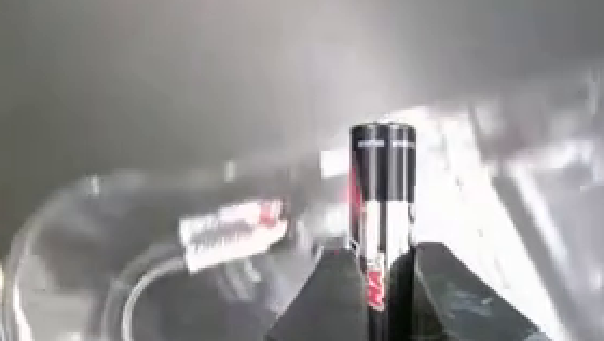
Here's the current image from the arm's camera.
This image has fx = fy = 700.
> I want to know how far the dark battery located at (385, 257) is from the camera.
3.9 in
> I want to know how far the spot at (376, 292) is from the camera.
3.7 in
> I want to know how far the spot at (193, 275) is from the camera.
11.0 in
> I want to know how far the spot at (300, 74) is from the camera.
12.0 in
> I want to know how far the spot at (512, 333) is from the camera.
3.0 in
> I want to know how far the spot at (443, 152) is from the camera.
11.9 in
